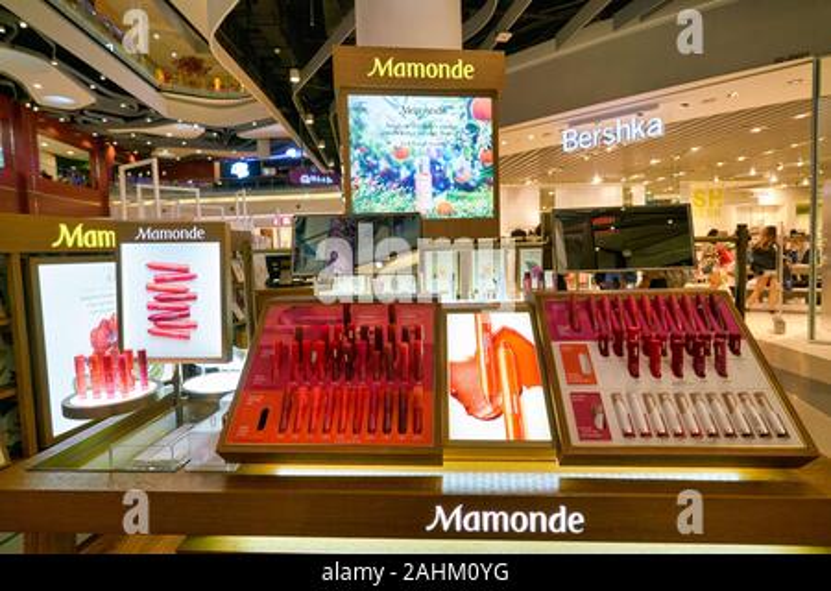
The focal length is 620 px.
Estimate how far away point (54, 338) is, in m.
1.756
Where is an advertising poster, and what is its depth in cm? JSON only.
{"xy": [74, 325], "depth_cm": 182.7}
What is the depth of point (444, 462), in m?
1.240
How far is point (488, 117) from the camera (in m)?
2.423
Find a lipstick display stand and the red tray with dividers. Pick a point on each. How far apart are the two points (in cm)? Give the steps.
Lipstick display stand: at (665, 383), depth ≈ 127.9 cm
Red tray with dividers: at (338, 386), depth ≈ 129.8 cm
Offset across the image ≈ 67.9 cm
Depth offset = 129.8 − 127.9 = 1.9 cm
Straight-line distance = √(offset across the image² + depth offset²) = √(67.9² + 1.9²) = 67.9 cm
